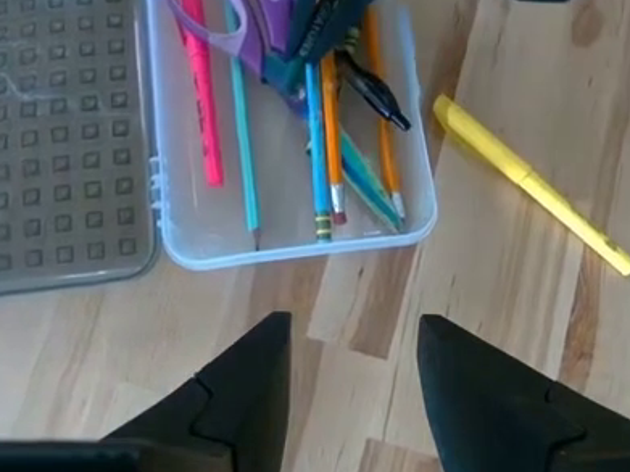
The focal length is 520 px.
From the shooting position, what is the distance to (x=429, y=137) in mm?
294

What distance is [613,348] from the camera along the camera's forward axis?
0.268m

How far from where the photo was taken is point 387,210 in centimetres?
27.6

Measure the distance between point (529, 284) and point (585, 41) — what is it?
150 mm

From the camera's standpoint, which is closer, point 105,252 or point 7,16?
point 105,252

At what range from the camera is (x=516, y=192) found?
0.941ft

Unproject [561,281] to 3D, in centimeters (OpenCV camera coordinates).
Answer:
(13.1, 2.4, 27.6)

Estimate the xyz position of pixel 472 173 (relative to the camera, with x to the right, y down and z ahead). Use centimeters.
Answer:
(8.7, -3.5, 28.9)

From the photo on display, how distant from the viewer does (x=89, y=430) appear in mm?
260

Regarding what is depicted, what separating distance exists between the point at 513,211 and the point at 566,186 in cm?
3.4

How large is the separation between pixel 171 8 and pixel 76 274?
15.5cm

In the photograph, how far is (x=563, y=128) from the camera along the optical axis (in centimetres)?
29.5

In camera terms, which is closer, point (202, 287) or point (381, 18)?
point (202, 287)

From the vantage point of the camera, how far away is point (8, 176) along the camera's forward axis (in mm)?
287

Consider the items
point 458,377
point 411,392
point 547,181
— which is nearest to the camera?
point 458,377

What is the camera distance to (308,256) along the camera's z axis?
0.918 feet

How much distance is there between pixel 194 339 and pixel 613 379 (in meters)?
0.217

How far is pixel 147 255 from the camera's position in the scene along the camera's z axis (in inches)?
10.92

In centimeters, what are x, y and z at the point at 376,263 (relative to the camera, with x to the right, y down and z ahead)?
(3.3, 1.5, 27.9)

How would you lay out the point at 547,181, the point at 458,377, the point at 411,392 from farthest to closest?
the point at 547,181
the point at 411,392
the point at 458,377

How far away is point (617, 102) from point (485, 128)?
0.276 feet

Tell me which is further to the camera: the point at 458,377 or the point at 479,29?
the point at 479,29

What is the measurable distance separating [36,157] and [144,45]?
0.088 meters
